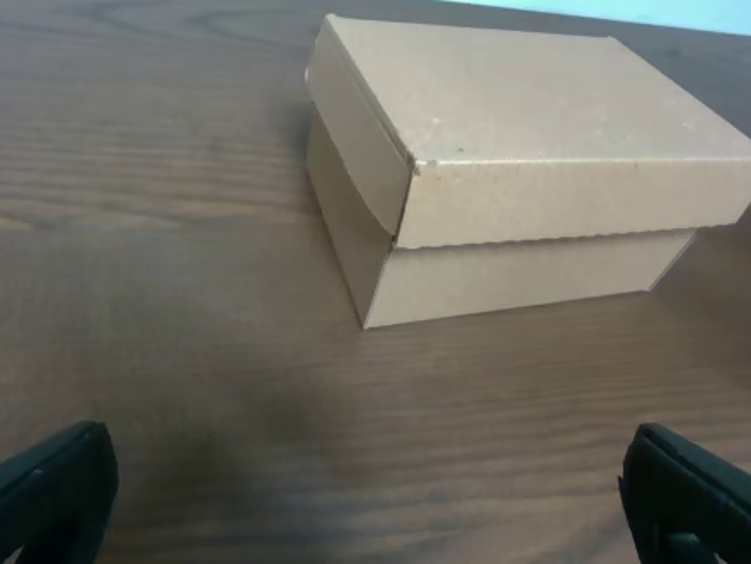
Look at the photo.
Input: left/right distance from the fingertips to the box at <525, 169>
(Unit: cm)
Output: 6.4 centimetres to the right, approximately.
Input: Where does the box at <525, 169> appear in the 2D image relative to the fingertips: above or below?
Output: The box at <525, 169> appears above the fingertips in the 2D image.
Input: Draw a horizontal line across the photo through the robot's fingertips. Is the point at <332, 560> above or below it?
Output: The point at <332, 560> appears below the robot's fingertips in the photo.
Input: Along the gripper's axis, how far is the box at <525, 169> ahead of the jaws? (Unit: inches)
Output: Close to 5.6 inches.
